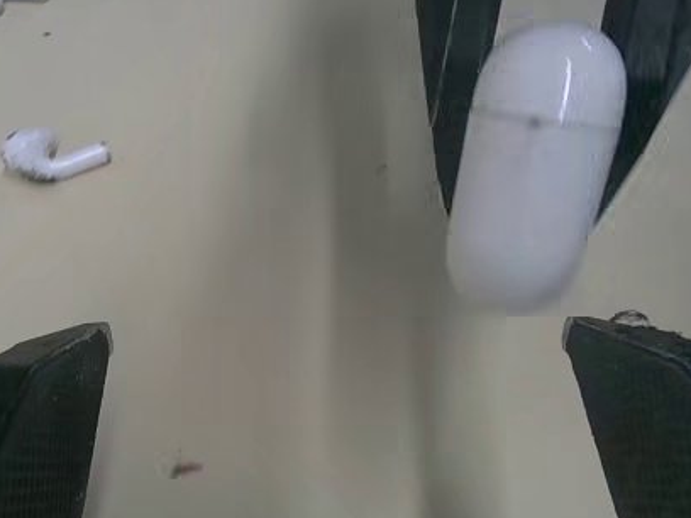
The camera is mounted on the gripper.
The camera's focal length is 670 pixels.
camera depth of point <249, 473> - 14.2 cm.
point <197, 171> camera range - 20.4 cm.
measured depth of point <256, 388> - 15.6 cm.
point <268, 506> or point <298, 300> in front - Point <268, 506>.
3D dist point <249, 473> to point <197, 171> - 10.0 cm.
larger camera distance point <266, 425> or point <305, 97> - Point <305, 97>.
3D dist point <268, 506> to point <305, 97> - 14.4 cm.
